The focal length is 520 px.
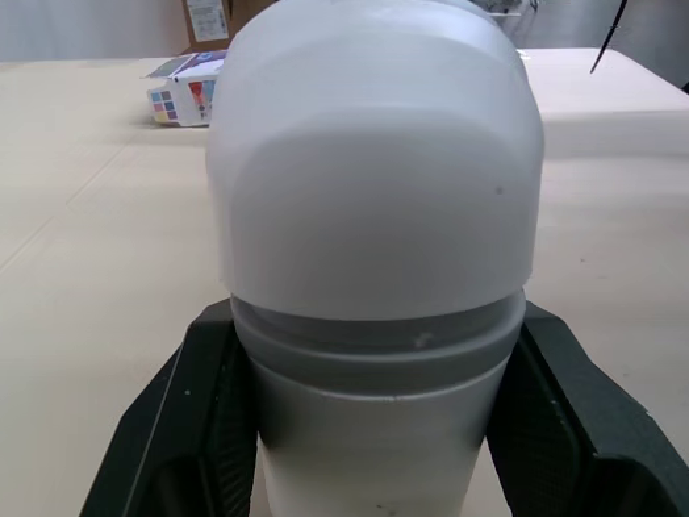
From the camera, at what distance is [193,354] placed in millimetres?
69

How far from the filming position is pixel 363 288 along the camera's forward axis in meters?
0.061

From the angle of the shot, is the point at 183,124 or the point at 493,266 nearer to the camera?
the point at 493,266

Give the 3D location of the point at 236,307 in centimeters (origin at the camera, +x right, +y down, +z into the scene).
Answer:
(-1.5, 0.7, 7.1)

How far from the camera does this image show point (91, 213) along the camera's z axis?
30.4 cm

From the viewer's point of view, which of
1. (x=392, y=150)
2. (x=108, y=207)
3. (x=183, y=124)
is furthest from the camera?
(x=183, y=124)

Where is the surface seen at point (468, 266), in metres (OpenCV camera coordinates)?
(0.015, 0.001, 0.063)

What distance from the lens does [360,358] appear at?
6.4cm

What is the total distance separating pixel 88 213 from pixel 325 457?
0.281m

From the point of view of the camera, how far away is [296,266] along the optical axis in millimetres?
60

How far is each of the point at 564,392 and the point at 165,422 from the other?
0.048m

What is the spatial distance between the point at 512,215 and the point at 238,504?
0.177ft

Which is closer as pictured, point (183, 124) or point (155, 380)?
point (155, 380)

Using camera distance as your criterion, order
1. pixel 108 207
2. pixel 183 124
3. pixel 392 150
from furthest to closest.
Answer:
pixel 183 124 > pixel 108 207 > pixel 392 150

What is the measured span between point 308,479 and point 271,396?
0.056ft

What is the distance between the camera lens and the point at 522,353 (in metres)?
0.072

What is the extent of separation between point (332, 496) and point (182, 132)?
1.308 feet

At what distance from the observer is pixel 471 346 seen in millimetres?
66

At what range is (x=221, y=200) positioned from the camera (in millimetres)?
65

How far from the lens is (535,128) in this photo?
0.069 m

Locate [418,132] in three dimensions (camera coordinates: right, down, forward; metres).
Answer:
(0.008, -0.014, 0.058)
